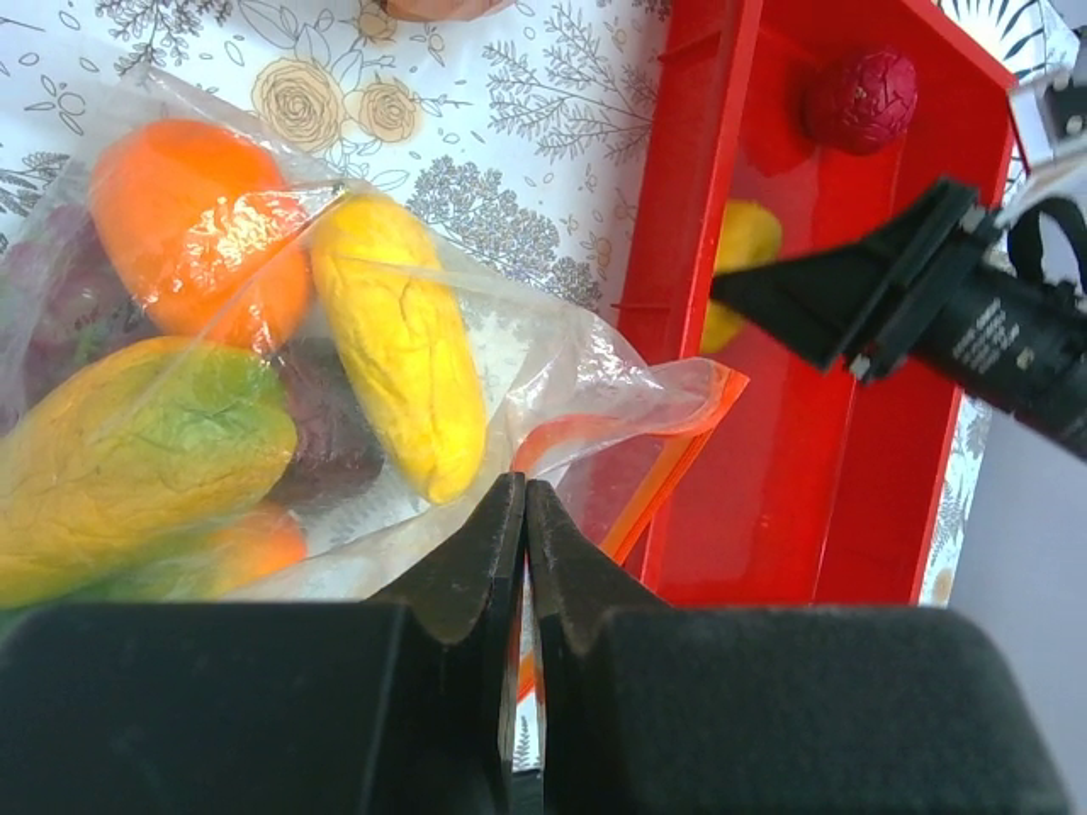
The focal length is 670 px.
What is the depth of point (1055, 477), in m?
0.68
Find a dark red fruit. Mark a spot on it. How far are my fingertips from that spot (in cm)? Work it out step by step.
Where the fingertips would meet: pixel (524, 494), depth ~ 14.9 cm
Dark red fruit: pixel (861, 101), depth ~ 40.9 cm
Ahead = object depth - fingertip depth = 40.9 - 14.9 = 26.0 cm
Right of the fingertips ~ 20.7 cm
Down from the fingertips ~ -21.2 cm
Total distance = sqrt(ahead**2 + right**2 + down**2) = sqrt(26.0**2 + 20.7**2 + (-21.2)**2) = 39.4 cm
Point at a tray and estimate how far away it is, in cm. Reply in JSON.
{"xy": [805, 505], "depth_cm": 52.5}
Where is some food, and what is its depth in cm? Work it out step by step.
Location: (398, 326)
Opposite edges: (353, 199), (456, 494)
Size in pixels = sqrt((456 - 353)**2 + (494 - 199)**2) = 312 px
Actual size ~ 11.5 cm
Depth = focal length * actual size / size in pixels = 670 * 11.5 / 312 = 24.7 cm
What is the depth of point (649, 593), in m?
0.08
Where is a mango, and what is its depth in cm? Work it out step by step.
Location: (167, 437)
Opposite edges: (78, 373), (161, 535)
Size in pixels = sqrt((161 - 78)**2 + (535 - 373)**2) = 182 px
Actual size ~ 5.4 cm
Depth = focal length * actual size / size in pixels = 670 * 5.4 / 182 = 19.9 cm
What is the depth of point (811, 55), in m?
0.45
